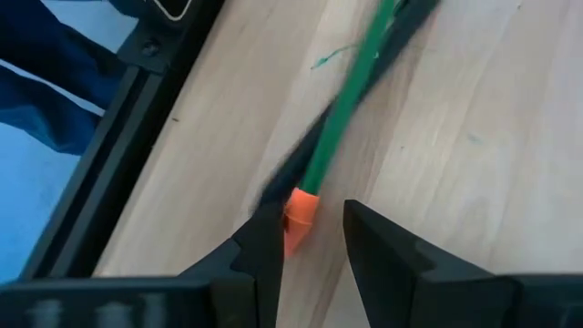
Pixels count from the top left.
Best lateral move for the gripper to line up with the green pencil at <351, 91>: right.
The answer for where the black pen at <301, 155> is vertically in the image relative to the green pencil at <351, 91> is down.
